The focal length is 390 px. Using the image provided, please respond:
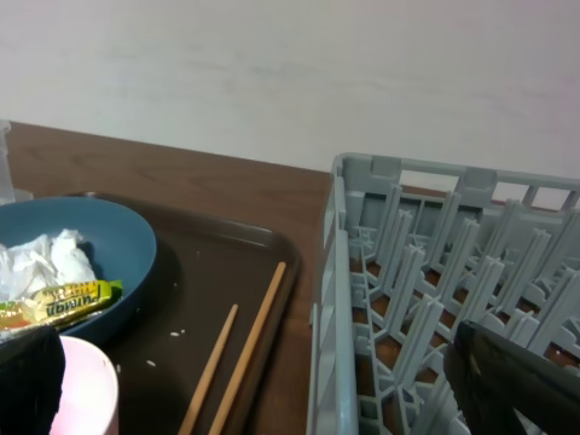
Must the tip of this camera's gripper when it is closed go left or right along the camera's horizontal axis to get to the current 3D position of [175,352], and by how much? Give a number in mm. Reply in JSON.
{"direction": "left", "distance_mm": 77}

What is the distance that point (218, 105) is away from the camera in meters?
0.61

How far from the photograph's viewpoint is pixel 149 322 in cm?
31.4

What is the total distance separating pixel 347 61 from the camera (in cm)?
54.5

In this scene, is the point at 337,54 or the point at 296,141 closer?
the point at 337,54

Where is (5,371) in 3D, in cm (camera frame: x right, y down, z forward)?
(-5.4, 2.9, 6.9)

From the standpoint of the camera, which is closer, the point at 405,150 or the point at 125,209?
the point at 125,209

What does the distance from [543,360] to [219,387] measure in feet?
0.77

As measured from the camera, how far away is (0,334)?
0.25 metres

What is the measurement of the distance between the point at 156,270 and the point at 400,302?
223 millimetres

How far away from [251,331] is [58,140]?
1.748 feet

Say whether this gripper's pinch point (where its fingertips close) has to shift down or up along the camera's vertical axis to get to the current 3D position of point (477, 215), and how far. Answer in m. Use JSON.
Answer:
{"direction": "up", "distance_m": 0.036}

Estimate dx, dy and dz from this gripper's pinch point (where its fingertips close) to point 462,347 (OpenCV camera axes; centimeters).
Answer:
(5.0, -0.4, 0.1)

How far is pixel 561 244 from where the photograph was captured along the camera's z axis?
39.8 cm

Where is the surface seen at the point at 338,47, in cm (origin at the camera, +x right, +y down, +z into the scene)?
(6.5, -23.1, 53.9)

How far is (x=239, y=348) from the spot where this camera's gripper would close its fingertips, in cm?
22.0

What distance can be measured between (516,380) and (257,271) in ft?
1.05

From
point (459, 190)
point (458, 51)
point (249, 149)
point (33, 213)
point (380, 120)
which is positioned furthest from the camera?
point (249, 149)

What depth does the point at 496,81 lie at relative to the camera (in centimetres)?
52.4

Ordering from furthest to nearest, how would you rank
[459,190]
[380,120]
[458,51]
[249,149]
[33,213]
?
1. [249,149]
2. [380,120]
3. [458,51]
4. [459,190]
5. [33,213]

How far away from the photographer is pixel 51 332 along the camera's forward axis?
0.09m

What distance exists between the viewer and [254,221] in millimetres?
474

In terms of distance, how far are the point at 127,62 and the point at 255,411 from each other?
565 mm

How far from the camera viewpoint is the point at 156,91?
2.025ft

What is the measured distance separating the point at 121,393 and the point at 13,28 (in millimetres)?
672

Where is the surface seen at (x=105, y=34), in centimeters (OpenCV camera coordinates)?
(-29.2, -29.1, 59.0)

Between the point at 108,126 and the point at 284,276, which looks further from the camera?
the point at 108,126
